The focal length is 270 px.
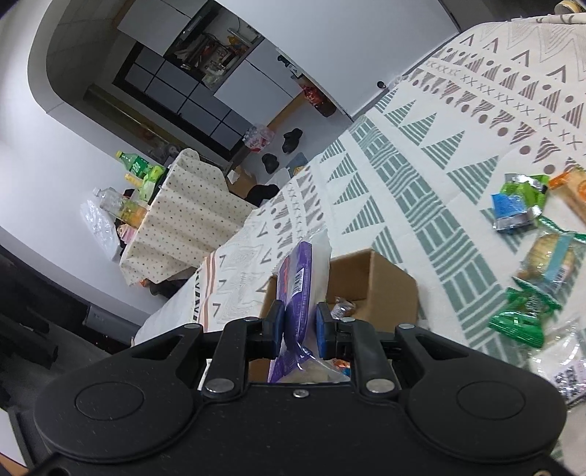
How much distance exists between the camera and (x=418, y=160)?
14.80 inches

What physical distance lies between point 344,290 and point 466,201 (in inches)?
7.16

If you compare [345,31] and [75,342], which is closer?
[345,31]

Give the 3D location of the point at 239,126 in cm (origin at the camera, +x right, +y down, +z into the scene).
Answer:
(-73.6, -138.2, 304.2)

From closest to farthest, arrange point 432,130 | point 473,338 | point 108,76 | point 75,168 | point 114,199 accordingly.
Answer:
point 473,338, point 432,130, point 114,199, point 75,168, point 108,76

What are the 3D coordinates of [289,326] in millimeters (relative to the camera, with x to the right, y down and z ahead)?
(-5, 41, 128)

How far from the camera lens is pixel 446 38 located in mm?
1075

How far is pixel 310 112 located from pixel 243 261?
184.4 centimetres

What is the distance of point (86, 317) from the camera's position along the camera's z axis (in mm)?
1770

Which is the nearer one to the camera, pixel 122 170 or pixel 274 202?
pixel 274 202

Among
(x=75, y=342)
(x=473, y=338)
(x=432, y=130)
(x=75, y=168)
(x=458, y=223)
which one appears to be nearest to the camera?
(x=473, y=338)

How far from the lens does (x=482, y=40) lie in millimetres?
334

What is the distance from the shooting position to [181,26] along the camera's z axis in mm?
1818

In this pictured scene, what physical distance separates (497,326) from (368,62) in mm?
1489

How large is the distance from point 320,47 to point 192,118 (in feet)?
7.523

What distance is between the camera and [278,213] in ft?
2.091

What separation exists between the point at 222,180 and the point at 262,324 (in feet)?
3.364

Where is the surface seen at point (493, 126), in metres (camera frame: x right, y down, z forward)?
(0.266, -0.158, 0.283)

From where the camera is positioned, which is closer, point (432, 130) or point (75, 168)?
point (432, 130)

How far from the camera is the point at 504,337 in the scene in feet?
0.592

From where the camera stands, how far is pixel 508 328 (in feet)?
0.515

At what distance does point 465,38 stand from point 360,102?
1.074 metres

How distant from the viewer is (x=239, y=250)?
69.6cm
